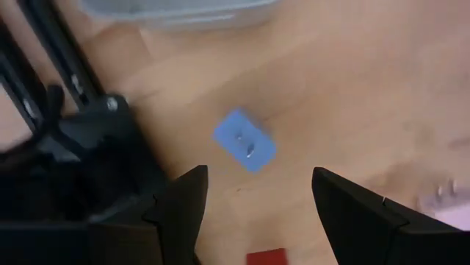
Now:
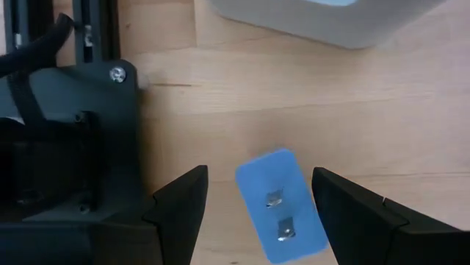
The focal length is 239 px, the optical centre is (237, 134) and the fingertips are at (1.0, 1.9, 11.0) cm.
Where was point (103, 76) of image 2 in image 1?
[102, 110]
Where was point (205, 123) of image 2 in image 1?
[183, 111]
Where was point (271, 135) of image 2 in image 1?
[227, 102]
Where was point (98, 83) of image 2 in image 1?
[100, 116]
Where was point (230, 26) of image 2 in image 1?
[171, 38]
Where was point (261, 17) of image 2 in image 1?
[189, 24]
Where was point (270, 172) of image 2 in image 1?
[233, 126]
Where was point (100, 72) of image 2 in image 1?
[99, 108]
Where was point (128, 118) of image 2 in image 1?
[133, 130]
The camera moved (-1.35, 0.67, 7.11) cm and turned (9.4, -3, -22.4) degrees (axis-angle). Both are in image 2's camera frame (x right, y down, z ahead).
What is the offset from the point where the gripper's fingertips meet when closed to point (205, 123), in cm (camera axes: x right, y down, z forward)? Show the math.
Same point in image 1: (183, 111)
Lens distortion: small
Corrected for the turn = (183, 111) rotated by (-9.4, 3, 22.4) degrees = (201, 133)
Disparity in y = 133 − 123 = 10 px
Pixels from centre = 133 − 134 = -1 px
Depth = (focal length × move down − pixels from centre × move ahead) ÷ disparity = (239 × 0.67 − (-1) × 7.11) ÷ 10 = (160.13 − (-7.11)) ÷ 10 = 167.24 ÷ 10 = 16.7 cm
Right of the camera = (x − centre x) × depth ÷ focal length = (205 − 237) × 16.7 ÷ 239 = -2.2 cm
Down from the camera = (y − centre y) × depth ÷ focal length = (123 − 134) × 16.7 ÷ 239 = -0.8 cm
Offset = (right, down, depth) − fingertips = (-2.2, -0.8, 16.7) − (1.0, 1.9, 11.0) = (-3.2, -2.7, 5.7) cm
Would the fingertips close on that exact spot? no
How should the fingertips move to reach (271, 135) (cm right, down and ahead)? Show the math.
Same point in image 1: (227, 102)
Lens distortion: small
Corrected for the turn = (227, 102) rotated by (-9.4, 3, 22.4) degrees = (245, 141)
Disparity in x = 245 − 271 = -26 px
Pixels from centre = 245 − 237 = 8 px
Depth = (focal length × move right − pixels from centre × move ahead) ÷ disparity = (239 × (-1.35) − 8 × 7.11) ÷ (-26) = (-322.65 − 56.88) ÷ (-26) = -379.53 ÷ (-26) = 14.6 cm
Right of the camera = (x − centre x) × depth ÷ focal length = (271 − 237) × 14.6 ÷ 239 = 2.1 cm
Down from the camera = (y − centre y) × depth ÷ focal length = (135 − 134) × 14.6 ÷ 239 = 0.1 cm
Offset = (right, down, depth) − fingertips = (2.1, 0.1, 14.6) − (1.0, 1.9, 11.0) = (1.1, -1.8, 3.6) cm
Would the fingertips close on that exact spot? no
